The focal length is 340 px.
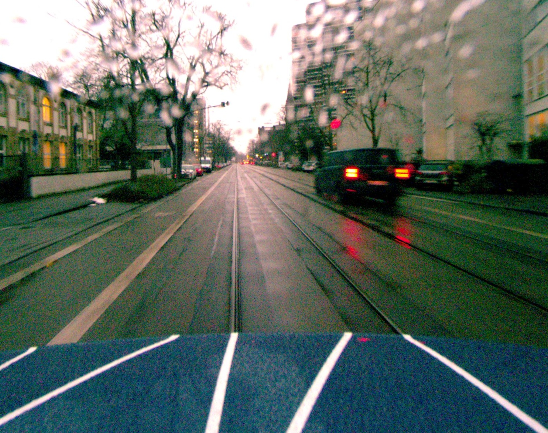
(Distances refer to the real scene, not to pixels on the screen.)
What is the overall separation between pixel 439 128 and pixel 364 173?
1043 inches

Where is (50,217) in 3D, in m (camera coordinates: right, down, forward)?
(-7.32, 0.05, 10.29)

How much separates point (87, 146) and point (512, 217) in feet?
109

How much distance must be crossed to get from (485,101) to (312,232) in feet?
81.7

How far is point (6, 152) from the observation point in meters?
19.7

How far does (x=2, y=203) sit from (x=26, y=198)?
34.0 inches

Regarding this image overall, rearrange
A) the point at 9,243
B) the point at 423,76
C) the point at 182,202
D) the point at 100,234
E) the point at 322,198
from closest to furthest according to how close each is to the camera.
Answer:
the point at 9,243
the point at 100,234
the point at 322,198
the point at 182,202
the point at 423,76

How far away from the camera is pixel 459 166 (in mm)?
24912

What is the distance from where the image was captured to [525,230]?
8.78 metres

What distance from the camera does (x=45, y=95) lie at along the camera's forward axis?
23220mm

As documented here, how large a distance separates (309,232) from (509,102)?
83.3ft

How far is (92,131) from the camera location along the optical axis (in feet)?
105

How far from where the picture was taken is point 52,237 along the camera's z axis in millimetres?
8014

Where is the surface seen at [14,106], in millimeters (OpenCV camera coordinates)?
(-17484, -7249, 19894)

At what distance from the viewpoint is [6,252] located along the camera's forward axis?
21.5ft

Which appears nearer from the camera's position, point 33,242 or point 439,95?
point 33,242

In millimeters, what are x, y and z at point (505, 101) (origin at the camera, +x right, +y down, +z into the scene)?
(16723, -8605, 25767)

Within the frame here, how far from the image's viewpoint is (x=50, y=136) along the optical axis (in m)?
24.1

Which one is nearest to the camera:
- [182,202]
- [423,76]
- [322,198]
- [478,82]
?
[322,198]

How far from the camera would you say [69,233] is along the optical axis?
838 cm

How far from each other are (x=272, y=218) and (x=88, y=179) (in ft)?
46.3

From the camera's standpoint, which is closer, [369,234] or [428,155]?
[369,234]

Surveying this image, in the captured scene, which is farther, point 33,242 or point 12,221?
point 12,221
